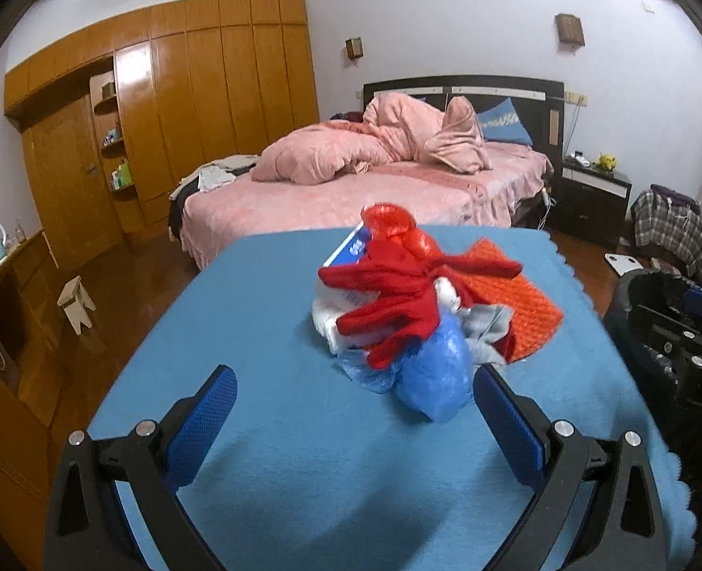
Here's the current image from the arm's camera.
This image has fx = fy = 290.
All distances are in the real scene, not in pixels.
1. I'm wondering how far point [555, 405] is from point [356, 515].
17.8 cm
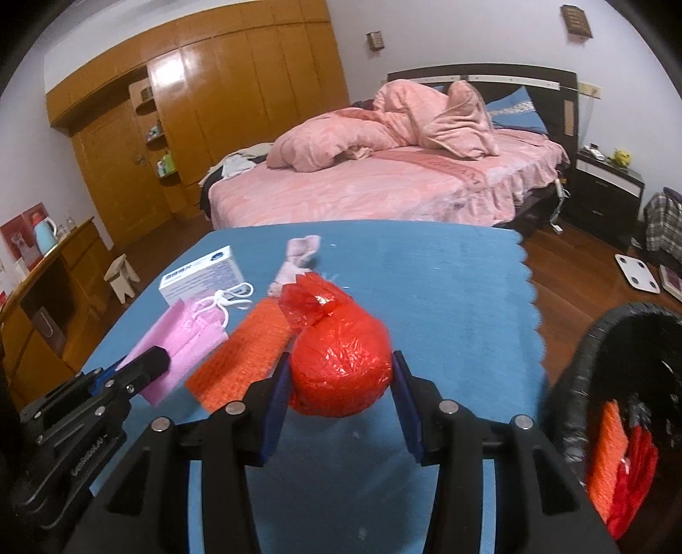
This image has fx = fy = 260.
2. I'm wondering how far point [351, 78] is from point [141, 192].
305.7 cm
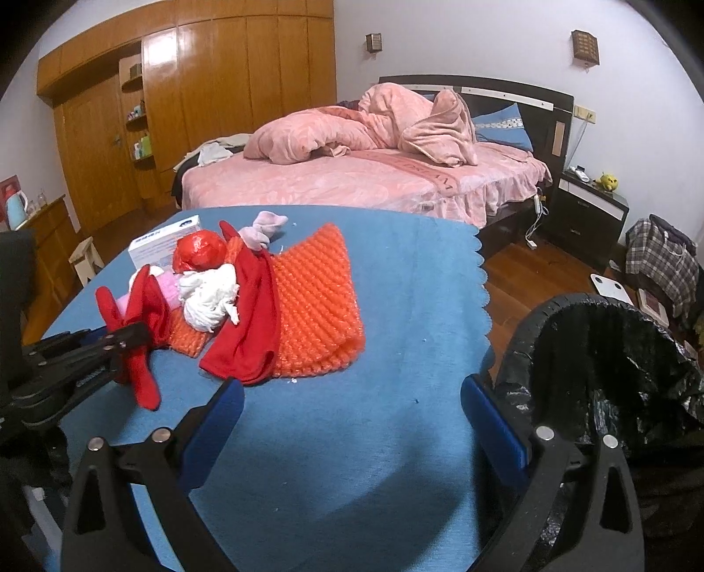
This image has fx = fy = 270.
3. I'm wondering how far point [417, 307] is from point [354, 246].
12.2 cm
